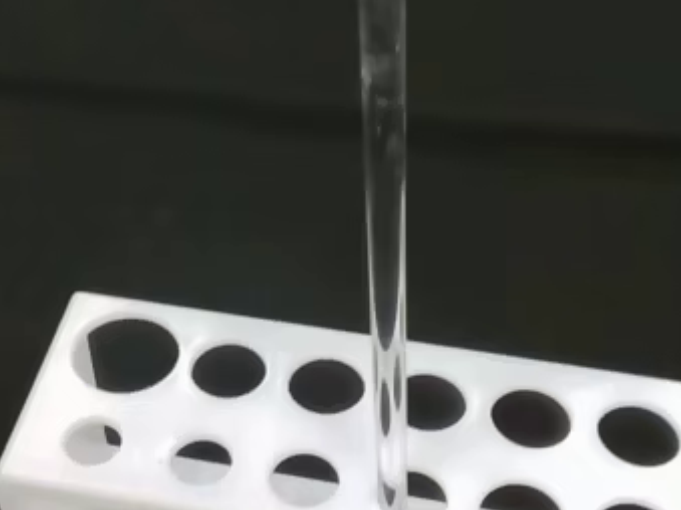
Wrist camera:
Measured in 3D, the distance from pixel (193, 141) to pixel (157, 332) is 8 in.
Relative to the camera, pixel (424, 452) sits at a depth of 13 in.
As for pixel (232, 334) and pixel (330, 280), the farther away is pixel (330, 280).
